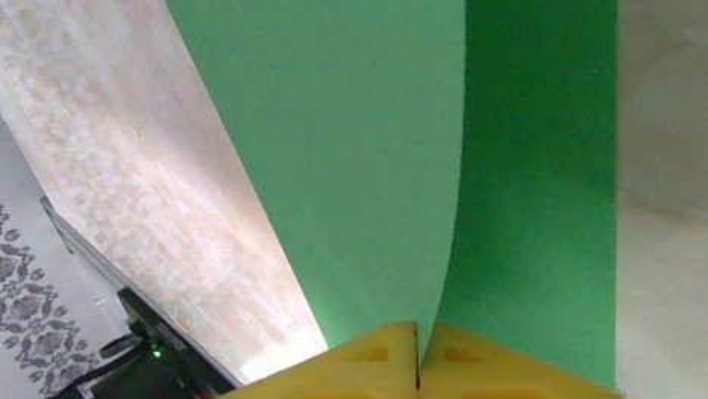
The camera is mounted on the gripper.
Question: How far are the tips of the gripper jaws from the green paper at pixel x=531, y=266?
Answer: The fingertips are 3.9 cm from the green paper at pixel x=531, y=266.

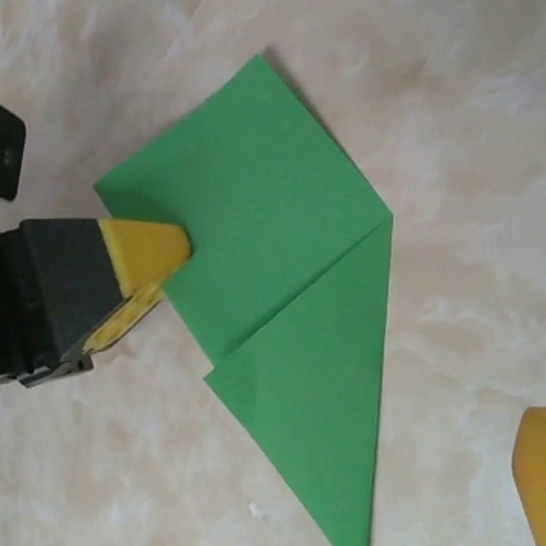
Question: How far are the tips of the gripper jaws from the paper at pixel x=302, y=384?
Answer: The fingertips are 15.0 cm from the paper at pixel x=302, y=384.

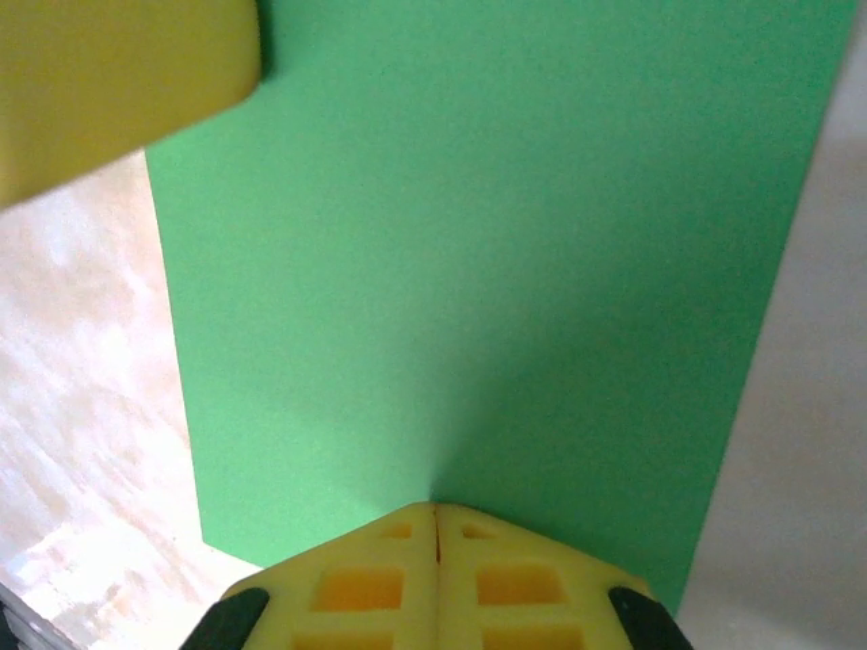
Question: How far are the tips of the gripper jaws from the green paper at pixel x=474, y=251?
Answer: The fingertips are 5.2 cm from the green paper.

